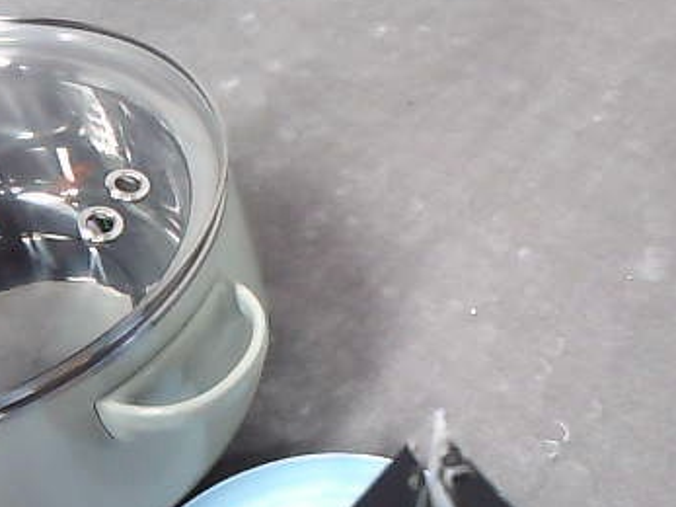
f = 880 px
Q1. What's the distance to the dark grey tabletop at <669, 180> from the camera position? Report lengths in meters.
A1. 0.547

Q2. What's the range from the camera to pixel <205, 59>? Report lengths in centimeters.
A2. 65.3

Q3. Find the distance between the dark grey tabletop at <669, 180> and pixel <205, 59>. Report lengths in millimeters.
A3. 336

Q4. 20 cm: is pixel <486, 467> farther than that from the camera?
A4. Yes.

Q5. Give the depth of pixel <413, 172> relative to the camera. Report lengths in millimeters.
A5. 565

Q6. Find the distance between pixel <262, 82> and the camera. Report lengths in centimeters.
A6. 63.3

